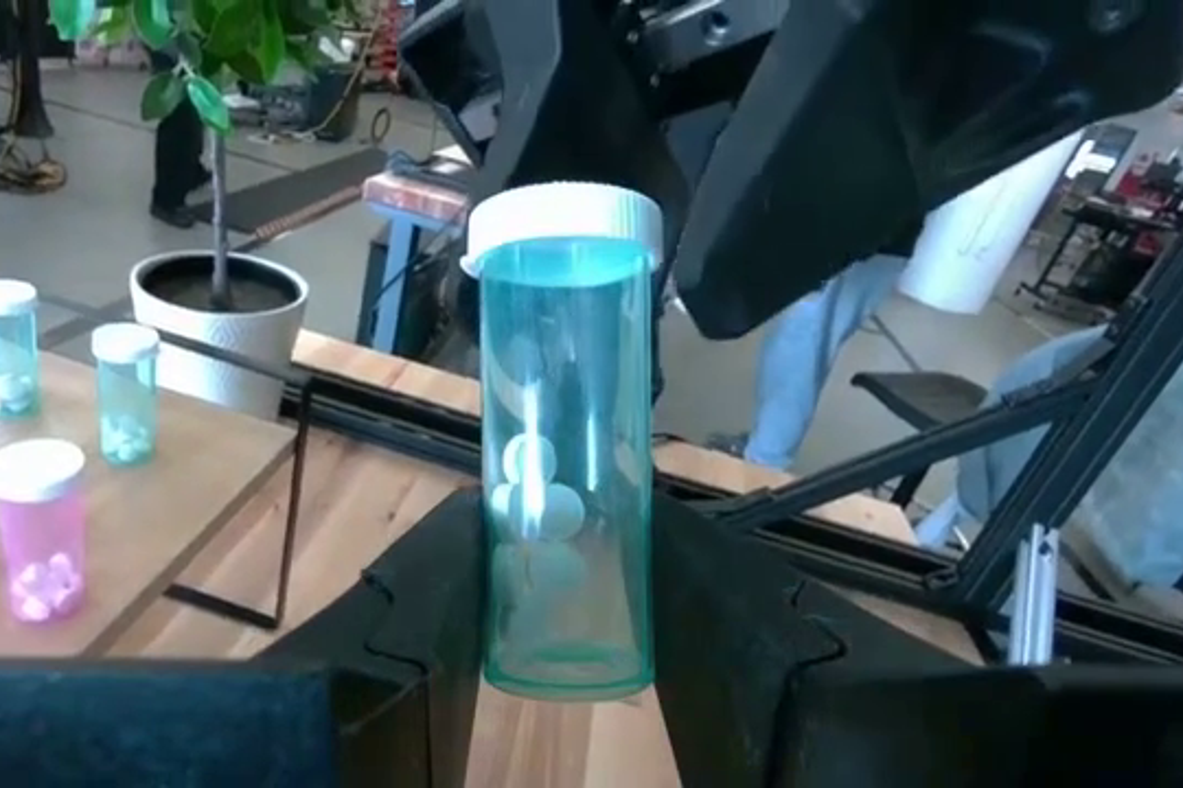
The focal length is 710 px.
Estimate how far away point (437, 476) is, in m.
0.636
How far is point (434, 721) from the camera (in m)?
0.058
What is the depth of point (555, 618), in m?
0.089
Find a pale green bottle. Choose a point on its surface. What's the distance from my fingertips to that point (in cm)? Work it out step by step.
Where the fingertips would meet: pixel (572, 524), depth ~ 11.0 cm
Pale green bottle: pixel (559, 452), depth ~ 9.2 cm
Ahead = object depth - fingertip depth = 9.2 - 11.0 = -1.8 cm
Right of the fingertips ~ -0.3 cm
Down from the fingertips ~ -1.2 cm
Total distance = sqrt(ahead**2 + right**2 + down**2) = sqrt((-1.8)**2 + (-0.3)**2 + (-1.2)**2) = 2.2 cm
